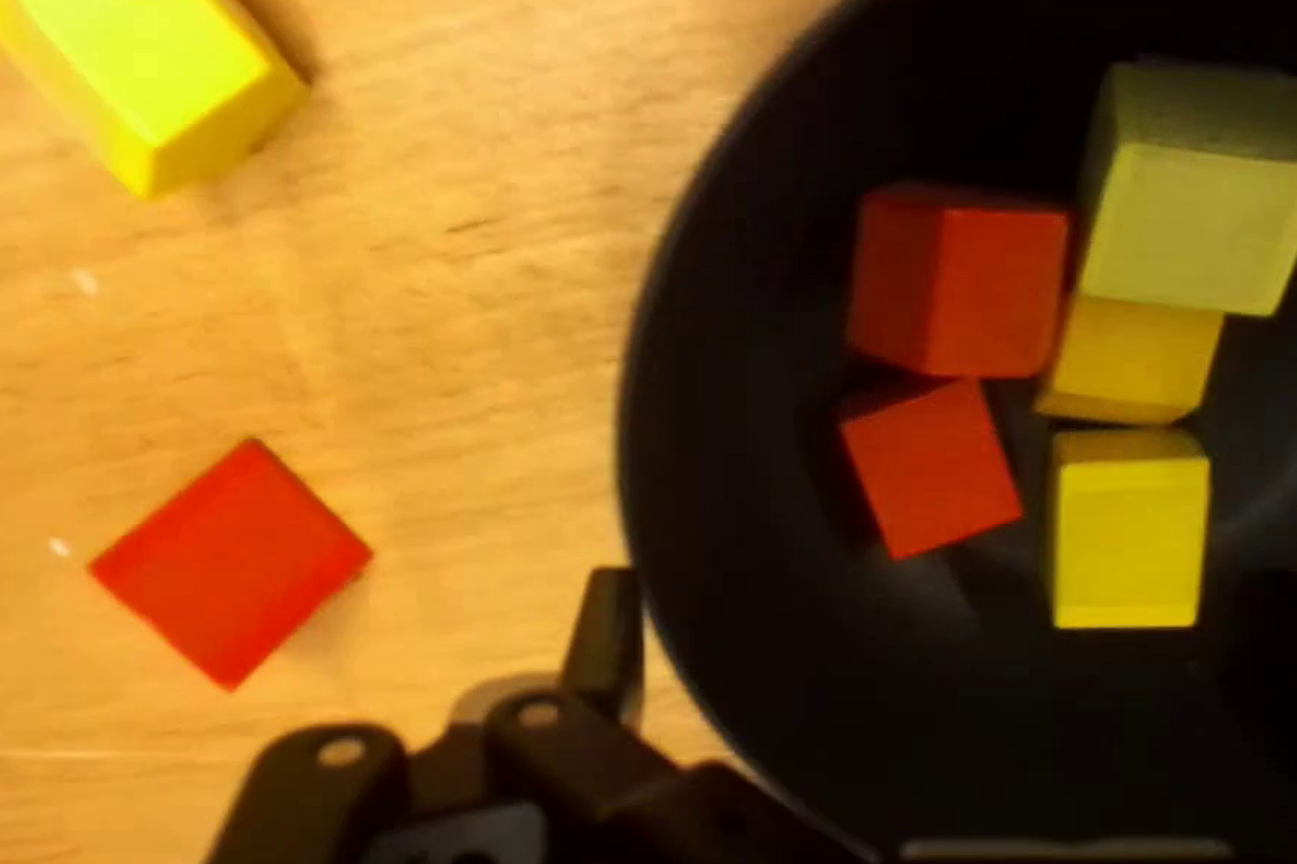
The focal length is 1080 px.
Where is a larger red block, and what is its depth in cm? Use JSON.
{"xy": [960, 284], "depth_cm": 17.9}
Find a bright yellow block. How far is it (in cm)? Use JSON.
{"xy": [1128, 540], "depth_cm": 20.4}
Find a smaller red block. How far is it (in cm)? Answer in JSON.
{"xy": [934, 470], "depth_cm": 20.6}
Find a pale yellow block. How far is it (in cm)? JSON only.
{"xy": [1203, 227], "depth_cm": 17.1}
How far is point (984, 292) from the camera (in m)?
0.180
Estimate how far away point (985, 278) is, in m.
0.179
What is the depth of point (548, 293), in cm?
23.1
